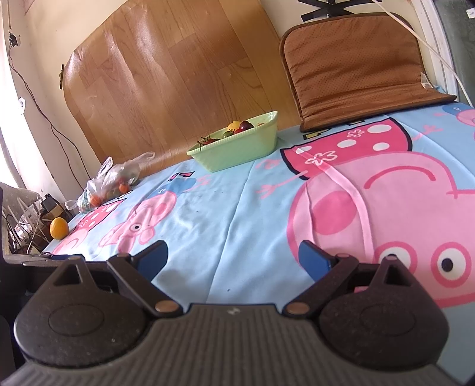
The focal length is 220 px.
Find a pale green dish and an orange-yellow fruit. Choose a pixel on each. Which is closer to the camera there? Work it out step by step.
Pale green dish: at (237, 150), depth ≈ 36.4 cm
Orange-yellow fruit: at (58, 228), depth ≈ 47.6 cm
Depths: 36.4 < 47.6
Closer to the camera: pale green dish
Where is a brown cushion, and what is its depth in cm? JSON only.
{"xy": [356, 62], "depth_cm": 39.0}
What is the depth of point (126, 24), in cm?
46.0
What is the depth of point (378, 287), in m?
0.06
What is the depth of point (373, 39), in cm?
34.6
